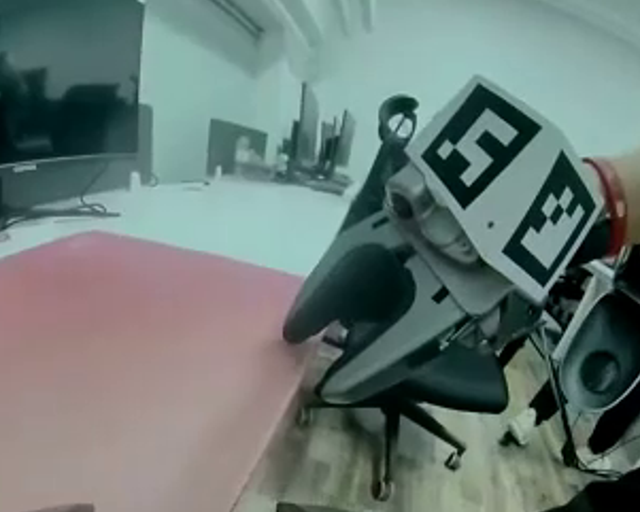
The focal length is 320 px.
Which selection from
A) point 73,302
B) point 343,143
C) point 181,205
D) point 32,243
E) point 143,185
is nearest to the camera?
point 73,302

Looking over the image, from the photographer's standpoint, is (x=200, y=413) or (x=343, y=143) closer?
(x=200, y=413)

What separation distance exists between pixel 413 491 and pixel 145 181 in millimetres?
1386

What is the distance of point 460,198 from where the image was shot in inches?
6.77

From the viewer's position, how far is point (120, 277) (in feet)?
0.98

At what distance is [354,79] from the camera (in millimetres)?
3132

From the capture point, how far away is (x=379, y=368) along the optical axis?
17.4cm

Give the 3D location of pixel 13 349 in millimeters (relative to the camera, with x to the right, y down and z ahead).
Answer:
(-212, 55, 152)

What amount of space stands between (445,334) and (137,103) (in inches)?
29.84

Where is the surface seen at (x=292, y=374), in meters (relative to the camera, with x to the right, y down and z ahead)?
(-0.016, 0.082, 0.220)

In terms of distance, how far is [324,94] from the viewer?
3184mm

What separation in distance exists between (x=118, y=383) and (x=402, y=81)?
3.49m

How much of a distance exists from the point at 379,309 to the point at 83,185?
75.7 cm

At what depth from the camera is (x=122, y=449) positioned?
11.8cm

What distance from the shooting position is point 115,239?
0.42 m

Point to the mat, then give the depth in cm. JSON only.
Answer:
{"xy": [45, 387], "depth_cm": 13.4}

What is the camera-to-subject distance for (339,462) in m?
1.03

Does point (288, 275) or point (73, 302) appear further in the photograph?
point (288, 275)
